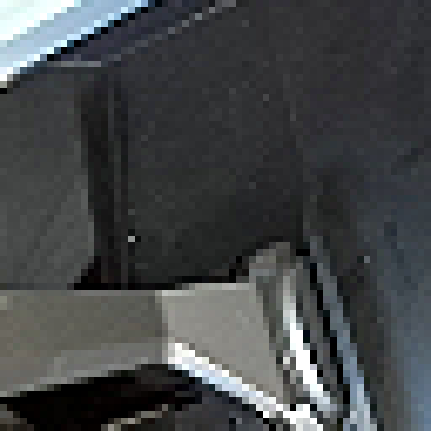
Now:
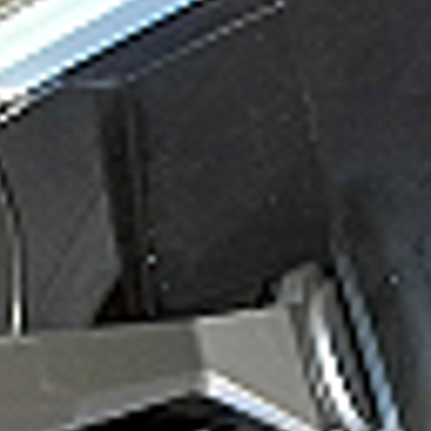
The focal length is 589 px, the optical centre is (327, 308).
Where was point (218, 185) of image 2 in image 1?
[197, 166]
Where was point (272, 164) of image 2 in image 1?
[250, 147]
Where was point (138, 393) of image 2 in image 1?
[98, 359]
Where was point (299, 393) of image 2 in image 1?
[266, 365]
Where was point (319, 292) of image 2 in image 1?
[291, 271]
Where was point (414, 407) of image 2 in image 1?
[382, 384]
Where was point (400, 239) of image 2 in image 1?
[374, 220]
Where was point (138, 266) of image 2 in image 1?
[116, 245]
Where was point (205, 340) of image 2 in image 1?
[169, 308]
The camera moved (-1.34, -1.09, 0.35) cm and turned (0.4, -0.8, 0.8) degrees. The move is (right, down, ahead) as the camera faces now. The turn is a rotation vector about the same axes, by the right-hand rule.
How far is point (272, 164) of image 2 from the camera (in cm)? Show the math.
Same point in image 1: (250, 147)
Lens distortion: small
Corrected for the turn = (250, 147) rotated by (-0.4, 0.8, -0.8) degrees = (256, 153)
Parallax in x = 256 − 272 = -16 px
Pixels from centre = 256 − 327 = -71 px
Depth = (focal length × move right − pixels from centre × move ahead) ÷ parallax = (589 × (-1.34) − (-71) × 0.35) ÷ (-16) = (-789.26 − (-24.85)) ÷ (-16) = -764.41 ÷ (-16) = 47.8 cm
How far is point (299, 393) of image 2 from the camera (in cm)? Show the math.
Same point in image 1: (266, 365)
Lens distortion: small
Corrected for the turn = (266, 365) rotated by (-0.4, 0.8, -0.8) degrees = (275, 370)
Parallax in x = 275 − 299 = -24 px
Pixels from centre = 275 − 327 = -52 px
Depth = (focal length × move right − pixels from centre × move ahead) ÷ parallax = (589 × (-1.34) − (-52) × 0.35) ÷ (-24) = (-789.26 − (-18.2)) ÷ (-24) = -771.06 ÷ (-24) = 32.1 cm
